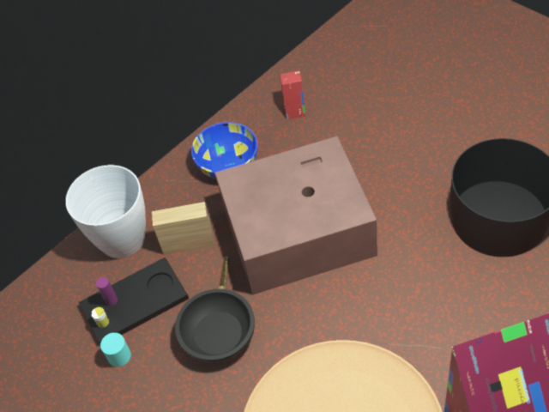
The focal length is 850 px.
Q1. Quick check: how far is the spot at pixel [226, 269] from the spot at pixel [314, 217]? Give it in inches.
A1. 5 inches

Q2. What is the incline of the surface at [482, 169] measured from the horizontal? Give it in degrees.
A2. 86°

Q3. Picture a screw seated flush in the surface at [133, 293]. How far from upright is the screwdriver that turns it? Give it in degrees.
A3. 0°

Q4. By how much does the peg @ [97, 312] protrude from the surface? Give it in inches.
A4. 1 inch

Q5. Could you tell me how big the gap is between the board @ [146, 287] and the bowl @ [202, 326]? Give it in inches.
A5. 1 inch

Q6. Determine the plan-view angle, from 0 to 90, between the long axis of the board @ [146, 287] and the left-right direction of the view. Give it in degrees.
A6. 30°

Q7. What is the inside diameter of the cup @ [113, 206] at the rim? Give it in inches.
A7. 4 inches

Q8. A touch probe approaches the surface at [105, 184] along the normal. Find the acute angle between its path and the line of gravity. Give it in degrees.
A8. 83°

